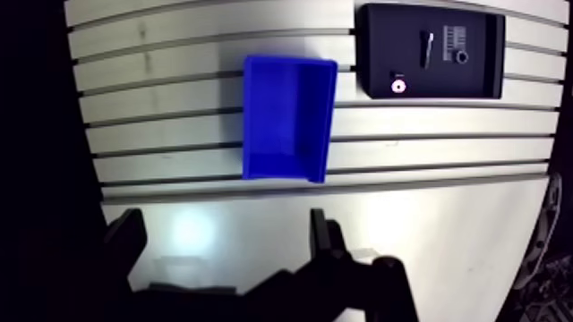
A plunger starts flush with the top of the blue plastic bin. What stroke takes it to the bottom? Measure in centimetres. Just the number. 7
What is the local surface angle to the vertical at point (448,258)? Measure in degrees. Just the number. 90
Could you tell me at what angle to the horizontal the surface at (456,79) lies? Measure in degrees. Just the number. 3
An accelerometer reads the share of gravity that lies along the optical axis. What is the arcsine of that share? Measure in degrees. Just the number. 69
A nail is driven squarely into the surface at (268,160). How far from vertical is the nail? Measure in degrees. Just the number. 69
